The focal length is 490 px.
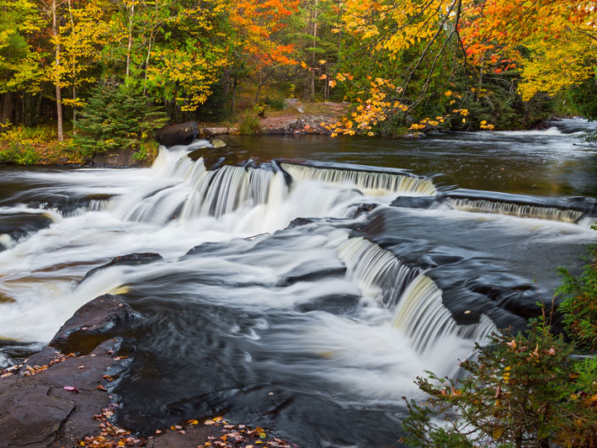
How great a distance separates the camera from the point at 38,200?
472 inches

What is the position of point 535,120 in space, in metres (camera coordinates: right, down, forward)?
(12.81, -5.58, 27.06)

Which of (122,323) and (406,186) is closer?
(122,323)

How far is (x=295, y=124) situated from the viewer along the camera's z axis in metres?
24.1

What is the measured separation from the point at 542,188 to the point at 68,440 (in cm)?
1022

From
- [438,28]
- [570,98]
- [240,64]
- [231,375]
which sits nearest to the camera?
[438,28]

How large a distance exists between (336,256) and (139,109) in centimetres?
1181

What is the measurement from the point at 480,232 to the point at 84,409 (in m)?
6.60

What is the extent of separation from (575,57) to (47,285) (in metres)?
13.4

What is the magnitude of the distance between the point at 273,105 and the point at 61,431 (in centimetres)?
2535

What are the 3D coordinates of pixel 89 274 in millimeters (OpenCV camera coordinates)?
(-3465, 845, 7918)

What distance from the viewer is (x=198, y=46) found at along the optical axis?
2039cm

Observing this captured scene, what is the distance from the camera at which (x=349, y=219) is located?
10.1m

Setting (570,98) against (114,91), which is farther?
(114,91)

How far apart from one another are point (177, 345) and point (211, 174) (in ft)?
27.6

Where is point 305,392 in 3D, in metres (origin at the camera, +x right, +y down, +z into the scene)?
(0.07, 1.74, 5.06)

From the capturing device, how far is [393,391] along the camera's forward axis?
17.0 feet

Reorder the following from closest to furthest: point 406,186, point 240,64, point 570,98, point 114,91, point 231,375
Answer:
point 231,375 → point 406,186 → point 570,98 → point 114,91 → point 240,64

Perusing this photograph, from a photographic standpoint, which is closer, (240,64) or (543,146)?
(543,146)

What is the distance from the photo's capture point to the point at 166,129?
61.3 feet

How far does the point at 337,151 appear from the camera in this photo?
55.1 feet

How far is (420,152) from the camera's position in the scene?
1645 centimetres

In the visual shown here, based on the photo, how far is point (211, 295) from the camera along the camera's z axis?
7.32m
